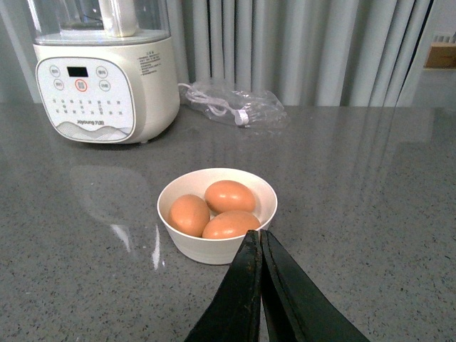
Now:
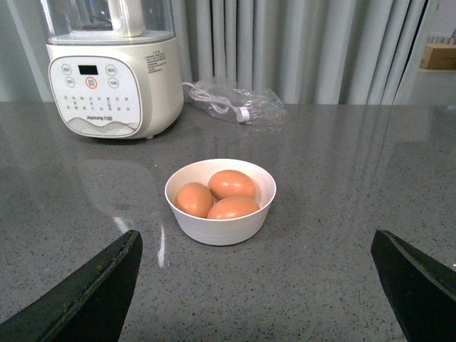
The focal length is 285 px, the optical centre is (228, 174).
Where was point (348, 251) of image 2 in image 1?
[355, 271]
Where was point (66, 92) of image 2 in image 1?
[55, 95]
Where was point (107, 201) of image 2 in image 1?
[97, 213]
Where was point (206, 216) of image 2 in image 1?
[201, 234]
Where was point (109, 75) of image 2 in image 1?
[100, 77]
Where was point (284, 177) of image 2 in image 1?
[285, 185]
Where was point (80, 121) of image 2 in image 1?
[70, 125]
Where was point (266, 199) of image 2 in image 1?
[267, 214]
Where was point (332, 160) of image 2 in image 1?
[335, 167]
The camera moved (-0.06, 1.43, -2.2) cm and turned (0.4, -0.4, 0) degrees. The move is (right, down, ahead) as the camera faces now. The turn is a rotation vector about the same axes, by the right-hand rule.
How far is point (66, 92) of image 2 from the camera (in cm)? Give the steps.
In image 1: (55, 95)
Lens distortion: small
Corrected for the turn = (55, 95) rotated by (-0.4, 0.4, 0) degrees = (58, 97)
Disparity in x = 58 - 66 = -8 px, too small to triangulate
Estimated depth ≈ 45.4 cm
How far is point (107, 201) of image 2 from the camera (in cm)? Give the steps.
In image 1: (97, 213)
Lens distortion: small
Corrected for the turn = (97, 213) rotated by (-0.4, 0.4, 0) degrees = (99, 215)
Disparity in y = 215 - 201 = 14 px
Pixels from centre = 215 - 174 = 41 px
Depth = (focal length * move down - pixels from centre * move ahead) / disparity = (285 * 1.43 - 41 * (-2.2)) / 14 = (407.55 - (-90.2)) / 14 = 497.75 / 14 = 35.6 cm
